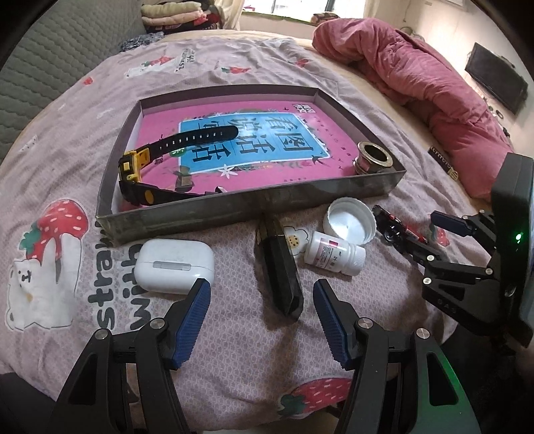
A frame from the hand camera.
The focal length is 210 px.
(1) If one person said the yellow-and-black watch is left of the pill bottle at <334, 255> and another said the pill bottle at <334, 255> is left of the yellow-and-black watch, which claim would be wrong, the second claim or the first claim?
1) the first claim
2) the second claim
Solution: 2
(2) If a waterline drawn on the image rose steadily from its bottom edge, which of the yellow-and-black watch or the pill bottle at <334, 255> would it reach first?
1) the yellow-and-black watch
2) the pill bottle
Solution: 2
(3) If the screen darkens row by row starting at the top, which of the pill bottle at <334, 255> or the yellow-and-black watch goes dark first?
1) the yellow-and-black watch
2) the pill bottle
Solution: 1
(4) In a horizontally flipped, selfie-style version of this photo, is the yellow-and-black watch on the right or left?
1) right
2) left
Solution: 1
